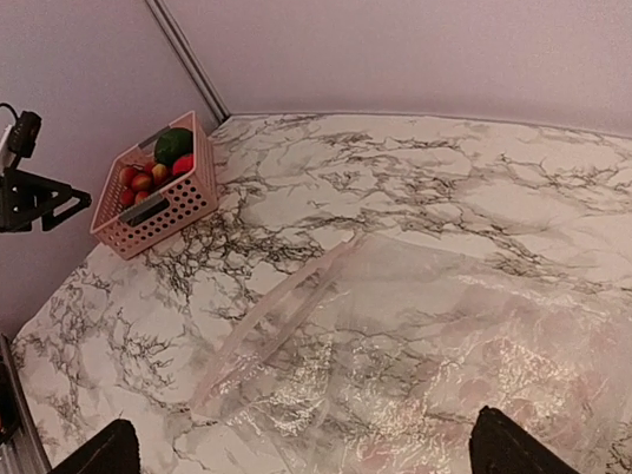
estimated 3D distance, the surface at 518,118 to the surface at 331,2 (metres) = 0.325
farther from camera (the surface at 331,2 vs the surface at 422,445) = surface at 331,2
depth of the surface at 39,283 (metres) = 0.713
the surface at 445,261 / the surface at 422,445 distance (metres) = 0.182
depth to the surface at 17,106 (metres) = 0.616
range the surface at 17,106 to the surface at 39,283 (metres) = 0.368
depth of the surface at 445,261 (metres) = 0.390
